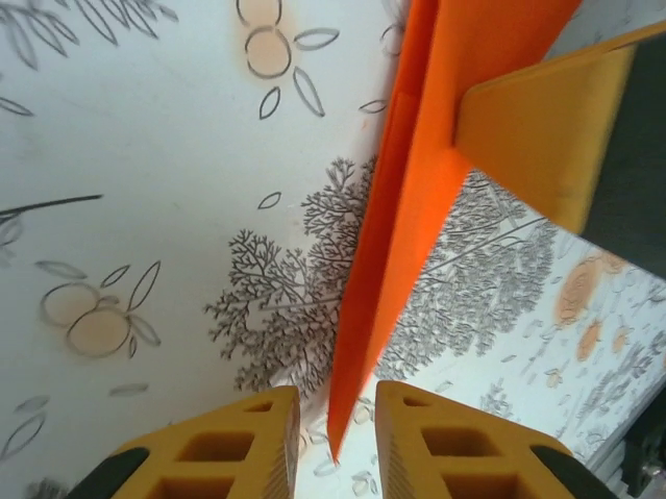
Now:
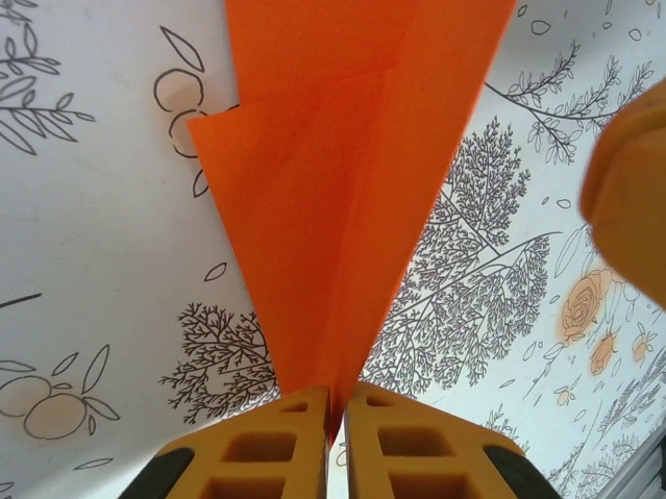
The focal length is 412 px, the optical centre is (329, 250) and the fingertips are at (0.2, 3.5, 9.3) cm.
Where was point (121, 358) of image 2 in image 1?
[170, 278]
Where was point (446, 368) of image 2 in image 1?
[460, 335]
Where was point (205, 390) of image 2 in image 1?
[245, 325]
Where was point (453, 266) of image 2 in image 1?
[478, 231]
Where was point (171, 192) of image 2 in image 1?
[239, 110]
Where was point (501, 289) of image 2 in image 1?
[515, 262]
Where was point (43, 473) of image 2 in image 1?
[79, 393]
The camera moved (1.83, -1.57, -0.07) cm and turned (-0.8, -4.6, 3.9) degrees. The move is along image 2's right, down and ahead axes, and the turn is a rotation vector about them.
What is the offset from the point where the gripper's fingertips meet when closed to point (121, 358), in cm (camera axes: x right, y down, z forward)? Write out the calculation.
Match in image 1: (170, 278)
Lens distortion: small
Corrected for the turn = (170, 278) rotated by (0.8, 4.6, -3.9) degrees = (209, 281)
Disparity in x = 209 - 121 = 88 px
Pixels from centre = 209 - 329 = -120 px
Depth = (focal length · move right - pixels from centre · move ahead) / disparity = (412 · 1.83 - (-120) · (-0.07)) / 88 = (753.96 - 8.4) / 88 = 745.56 / 88 = 8.5 cm
Right of the camera = (x - centre x) · depth / focal length = (121 - 329) · 8.5 / 412 = -4.3 cm
Down from the camera = (y - centre y) · depth / focal length = (358 - 250) · 8.5 / 412 = 2.2 cm
Offset = (right, down, depth) - fingertips = (-4.3, 2.2, 8.5) - (0.2, 3.5, 9.3) = (-4.5, -1.3, -0.8) cm
Between the fingers? maybe
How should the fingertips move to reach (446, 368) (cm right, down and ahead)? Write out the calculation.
Match in image 1: (460, 335)
Lens distortion: small
Corrected for the turn = (460, 335) rotated by (0.8, 4.6, -3.9) degrees = (503, 321)
Disparity in x = 503 - 446 = 57 px
Pixels from centre = 503 - 329 = 174 px
Depth = (focal length · move right - pixels from centre · move ahead) / disparity = (412 · 1.83 - 174 · (-0.07)) / 57 = (753.96 - (-12.18)) / 57 = 766.14 / 57 = 13.4 cm
Right of the camera = (x - centre x) · depth / focal length = (446 - 329) · 13.4 / 412 = 3.8 cm
Down from the camera = (y - centre y) · depth / focal length = (368 - 250) · 13.4 / 412 = 3.8 cm
Offset = (right, down, depth) - fingertips = (3.8, 3.8, 13.4) - (0.2, 3.5, 9.3) = (3.6, 0.3, 4.1) cm
Between the fingers? no
